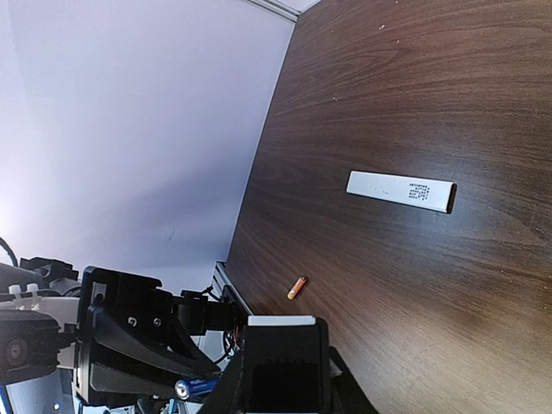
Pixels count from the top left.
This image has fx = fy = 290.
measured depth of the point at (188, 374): 5 inches
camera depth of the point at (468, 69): 9 inches
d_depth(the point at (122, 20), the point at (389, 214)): 9 inches
